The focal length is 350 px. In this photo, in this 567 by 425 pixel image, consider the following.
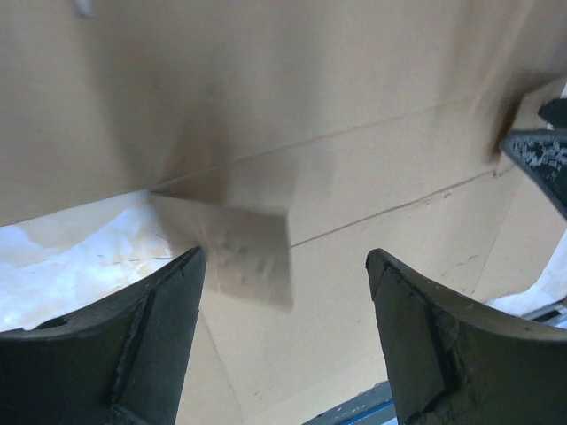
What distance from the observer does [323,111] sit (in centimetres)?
15.3

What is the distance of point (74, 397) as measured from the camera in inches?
2.46

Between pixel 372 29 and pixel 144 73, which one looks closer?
pixel 144 73

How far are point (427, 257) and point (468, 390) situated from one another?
0.213 metres

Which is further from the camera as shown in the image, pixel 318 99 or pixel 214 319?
pixel 214 319

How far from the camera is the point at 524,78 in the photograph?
0.199 metres

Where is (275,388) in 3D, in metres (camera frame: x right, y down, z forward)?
(-0.011, 0.143, 0.281)

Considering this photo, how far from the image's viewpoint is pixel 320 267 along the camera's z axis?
8.50 inches

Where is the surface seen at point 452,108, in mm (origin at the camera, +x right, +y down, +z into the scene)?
(90, -57, 188)

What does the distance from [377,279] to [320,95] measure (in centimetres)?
8.0

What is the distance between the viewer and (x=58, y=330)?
0.219ft

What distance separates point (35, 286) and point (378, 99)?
17.0 centimetres

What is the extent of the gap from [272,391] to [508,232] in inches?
9.85

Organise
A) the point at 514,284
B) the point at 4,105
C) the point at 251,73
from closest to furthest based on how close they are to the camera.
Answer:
the point at 4,105
the point at 251,73
the point at 514,284

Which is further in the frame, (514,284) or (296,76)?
(514,284)

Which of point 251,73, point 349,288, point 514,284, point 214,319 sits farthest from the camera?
point 514,284

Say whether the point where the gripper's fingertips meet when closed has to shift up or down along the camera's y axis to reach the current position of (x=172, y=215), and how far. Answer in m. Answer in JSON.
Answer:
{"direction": "up", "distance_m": 0.018}

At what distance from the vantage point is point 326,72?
0.469 ft

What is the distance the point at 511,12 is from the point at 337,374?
0.299m

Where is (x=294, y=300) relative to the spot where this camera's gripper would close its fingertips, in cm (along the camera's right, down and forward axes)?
(0.3, 3.8, 7.5)

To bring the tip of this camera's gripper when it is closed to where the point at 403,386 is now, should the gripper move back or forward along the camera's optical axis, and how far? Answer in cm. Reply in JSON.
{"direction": "back", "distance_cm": 4.3}

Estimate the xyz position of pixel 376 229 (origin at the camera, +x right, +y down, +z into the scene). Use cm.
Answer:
(5.6, 1.1, 22.0)

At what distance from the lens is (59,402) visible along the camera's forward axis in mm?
60

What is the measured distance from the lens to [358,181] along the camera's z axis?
0.187m

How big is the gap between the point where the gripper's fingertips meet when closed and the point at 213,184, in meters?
0.046

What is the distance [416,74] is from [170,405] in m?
0.170

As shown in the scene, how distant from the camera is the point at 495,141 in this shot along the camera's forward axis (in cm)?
22.2
